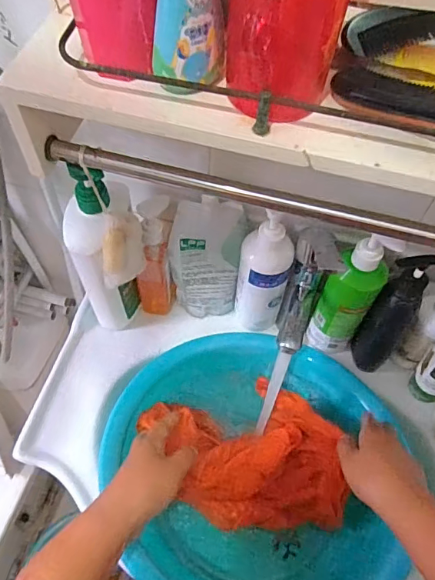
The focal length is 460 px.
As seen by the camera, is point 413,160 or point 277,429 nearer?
point 413,160

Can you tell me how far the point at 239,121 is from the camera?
0.352m

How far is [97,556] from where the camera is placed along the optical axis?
37.1 centimetres

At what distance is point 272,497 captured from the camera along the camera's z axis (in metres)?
0.577

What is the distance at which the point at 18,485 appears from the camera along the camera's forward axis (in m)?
1.012

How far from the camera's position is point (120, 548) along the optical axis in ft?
1.269

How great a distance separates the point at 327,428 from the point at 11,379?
62.1 cm

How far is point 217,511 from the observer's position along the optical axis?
1.830 feet

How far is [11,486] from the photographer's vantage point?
1003 millimetres

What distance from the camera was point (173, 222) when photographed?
57.0 centimetres

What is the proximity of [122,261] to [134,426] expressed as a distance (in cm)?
20.8

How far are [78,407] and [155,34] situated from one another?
481 millimetres

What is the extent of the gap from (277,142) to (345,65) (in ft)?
0.348

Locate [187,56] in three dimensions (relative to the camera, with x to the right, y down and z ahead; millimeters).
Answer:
(-22, -170, 333)

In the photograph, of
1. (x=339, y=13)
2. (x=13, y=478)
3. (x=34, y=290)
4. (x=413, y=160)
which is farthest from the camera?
(x=13, y=478)

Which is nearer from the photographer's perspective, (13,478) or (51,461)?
(51,461)

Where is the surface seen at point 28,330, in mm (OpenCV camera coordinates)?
(-365, 78, 885)

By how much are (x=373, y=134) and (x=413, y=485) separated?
12.74 inches

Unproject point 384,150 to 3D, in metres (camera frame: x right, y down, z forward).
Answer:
(0.126, -0.105, 0.345)

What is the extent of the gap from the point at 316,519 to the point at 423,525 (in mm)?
196

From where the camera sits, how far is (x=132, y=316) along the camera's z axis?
2.249ft

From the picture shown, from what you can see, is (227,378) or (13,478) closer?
(227,378)

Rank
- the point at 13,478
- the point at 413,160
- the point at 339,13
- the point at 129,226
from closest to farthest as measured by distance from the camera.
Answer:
the point at 339,13 → the point at 413,160 → the point at 129,226 → the point at 13,478
